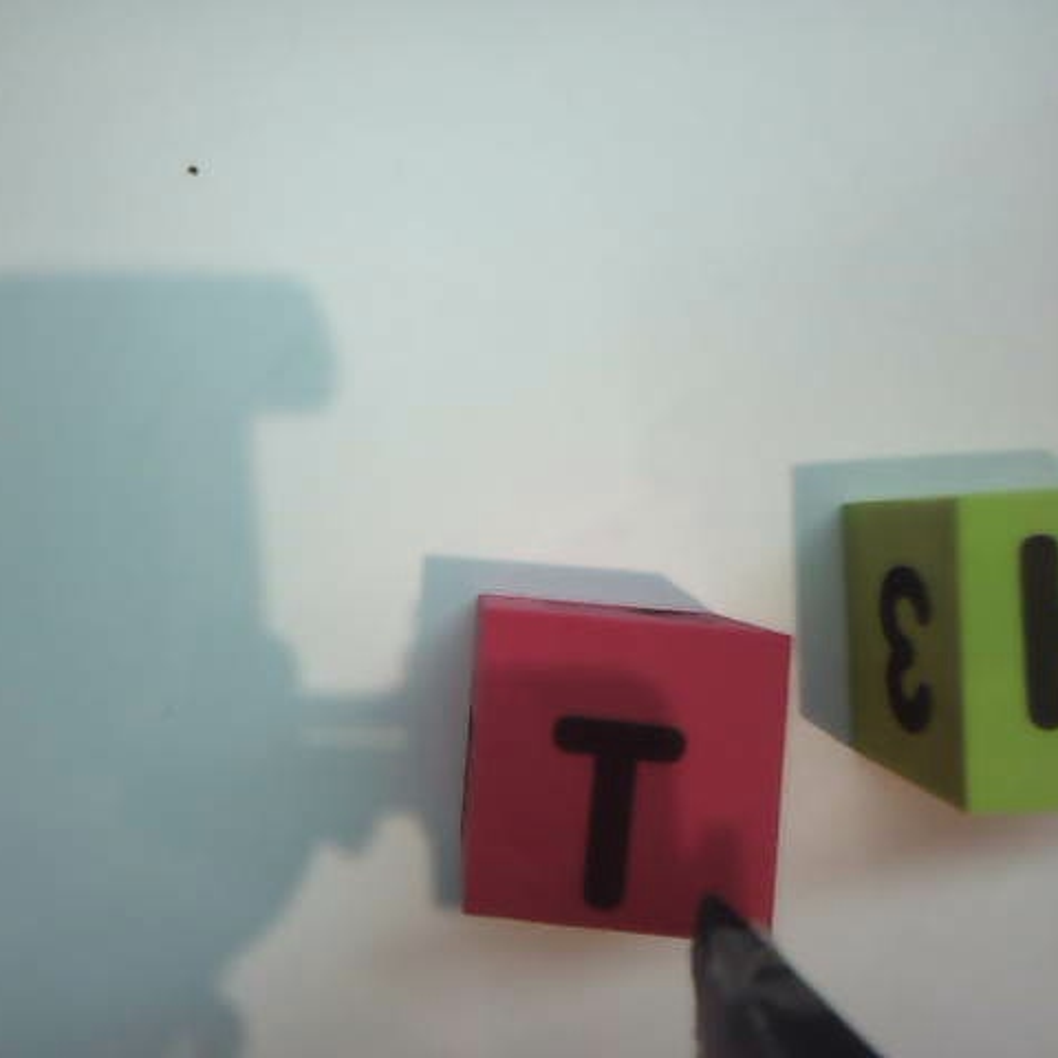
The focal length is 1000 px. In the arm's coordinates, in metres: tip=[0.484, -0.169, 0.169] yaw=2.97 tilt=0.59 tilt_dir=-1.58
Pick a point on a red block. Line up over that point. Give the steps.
Red block: pixel (627, 774)
Where the gripper would land: (406, 753)
Gap right in the image ≈ 0.040 m
Gap up in the image ≈ 0.006 m (measured in the arm's xy plane; from this camera angle, the point appears below the landing spot)
Image right, in the arm's axes = (cos(yaw), sin(yaw)) = (cos(2.97), sin(2.97)) = (-0.985, 0.171)
Image up, in the arm's axes = (-sin(yaw), cos(yaw)) = (-0.171, -0.985)
Move = gap right · image right + gap up · image up = 0.040 · (-0.985, 0.171) + 0.006 · (-0.171, -0.985) = (-0.040, 0.001) m
Goal = tip + move = (0.484, -0.169) + (-0.040, 0.001) = (0.444, -0.168) m
Length of the move = √((-0.040)² + 0.001²) = 0.040 m
Lined up before the move (within 0.02 m)? 0.040 ≥ 0.02, so no
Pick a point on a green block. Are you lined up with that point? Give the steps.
Green block: pixel (966, 651)
Where the gripper would land: (406, 753)
Gap right in the image ≈ 0.093 m
Gap up in the image ≈ 0.027 m
Image right, in the arm's axes = (cos(yaw), sin(yaw)) = (cos(2.97), sin(2.97)) = (-0.985, 0.171)
Image up, in the arm's axes = (-sin(yaw), cos(yaw)) = (-0.171, -0.985)
Move = gap right · image right + gap up · image up = 0.093 · (-0.985, 0.171) + 0.027 · (-0.171, -0.985) = (-0.096, -0.011) m
Goal = tip + move = (0.484, -0.169) + (-0.096, -0.011) = (0.388, -0.180) m
Length of the move = √((-0.096)² + (-0.011)²) = 0.097 m
Lined up (within 0.02 m)? 0.097 ≥ 0.02, so no
